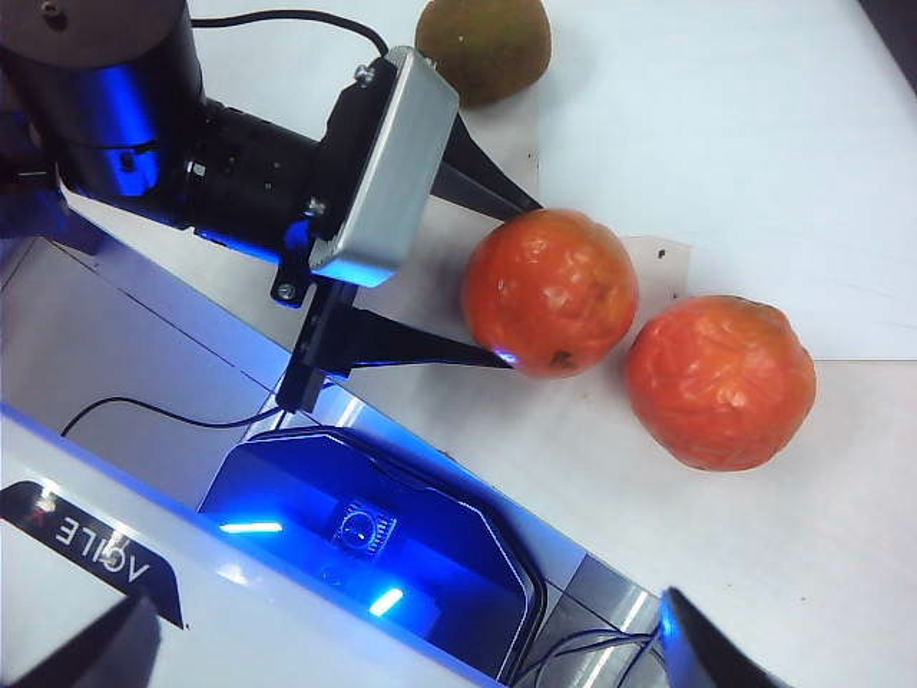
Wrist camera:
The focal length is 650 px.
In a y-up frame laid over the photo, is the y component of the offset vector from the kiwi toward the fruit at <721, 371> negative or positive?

Negative.

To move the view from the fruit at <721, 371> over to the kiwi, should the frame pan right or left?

Left.

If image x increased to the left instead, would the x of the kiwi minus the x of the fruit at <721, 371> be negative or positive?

Positive.

